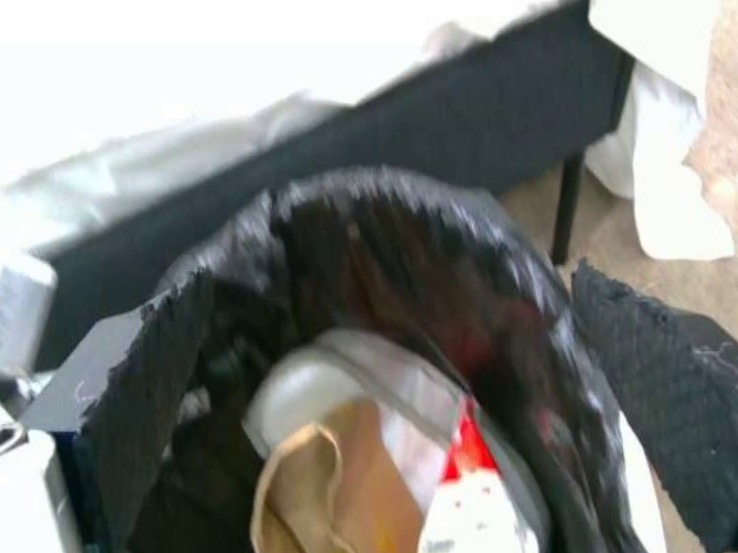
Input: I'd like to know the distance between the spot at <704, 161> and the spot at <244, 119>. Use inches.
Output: Roughly 26.9 inches
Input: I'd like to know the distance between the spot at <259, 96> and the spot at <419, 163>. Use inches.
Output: Roughly 7.0 inches
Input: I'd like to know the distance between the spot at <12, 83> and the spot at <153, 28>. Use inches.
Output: Roughly 3.6 inches
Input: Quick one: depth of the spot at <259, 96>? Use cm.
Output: Roughly 32.2 centimeters
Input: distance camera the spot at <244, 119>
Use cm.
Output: Roughly 33.0 centimeters
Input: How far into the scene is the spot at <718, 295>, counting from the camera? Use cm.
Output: Roughly 57.6 centimeters
